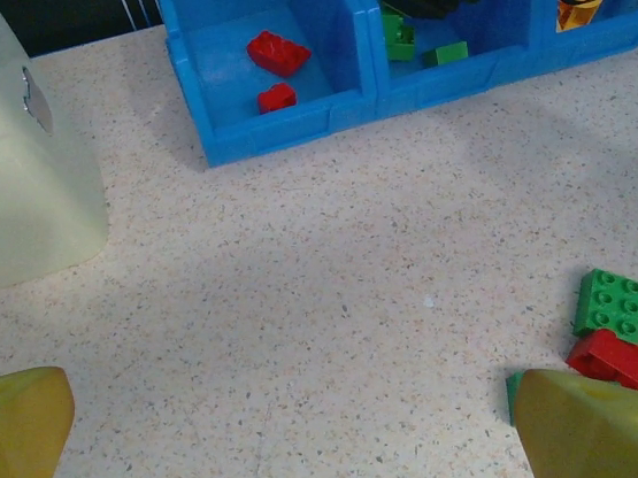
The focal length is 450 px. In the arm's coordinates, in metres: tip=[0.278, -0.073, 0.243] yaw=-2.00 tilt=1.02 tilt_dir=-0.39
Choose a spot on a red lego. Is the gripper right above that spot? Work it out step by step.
Red lego: at (273, 52)
Where the gripper would land: (312, 468)
Offset right in the picture ≈ -0.031 m
Offset up in the picture ≈ 0.376 m
Picture right, in the arm's axes = (cos(yaw), sin(yaw)) = (cos(-2.00), sin(-2.00)) = (-0.416, -0.909)
Picture up, in the arm's axes = (-sin(yaw), cos(yaw)) = (0.909, -0.416)
Move = offset right · picture right + offset up · picture up = -0.031 · (-0.416, -0.909) + 0.376 · (0.909, -0.416) = (0.355, -0.128) m
Goal = tip + move = (0.278, -0.073) + (0.355, -0.128) = (0.633, -0.201) m
Length of the move = √(0.355² + (-0.128)²) = 0.377 m
Lined up (within 0.02 m)? 0.377 ≥ 0.02, so no
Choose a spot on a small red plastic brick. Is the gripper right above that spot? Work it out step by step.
Small red plastic brick: at (601, 356)
Where the gripper would land: (312, 468)
Offset right in the picture ≈ 0.184 m
Offset up in the picture ≈ 0.060 m
Picture right, in the arm's axes = (cos(yaw), sin(yaw)) = (cos(-2.00), sin(-2.00)) = (-0.416, -0.909)
Picture up, in the arm's axes = (-sin(yaw), cos(yaw)) = (0.909, -0.416)
Move = offset right · picture right + offset up · picture up = 0.184 · (-0.416, -0.909) + 0.060 · (0.909, -0.416) = (-0.022, -0.192) m
Goal = tip + move = (0.278, -0.073) + (-0.022, -0.192) = (0.256, -0.265) m
Length of the move = √((-0.022)² + (-0.192)²) = 0.193 m
Lined up (within 0.02 m)? 0.193 ≥ 0.02, so no
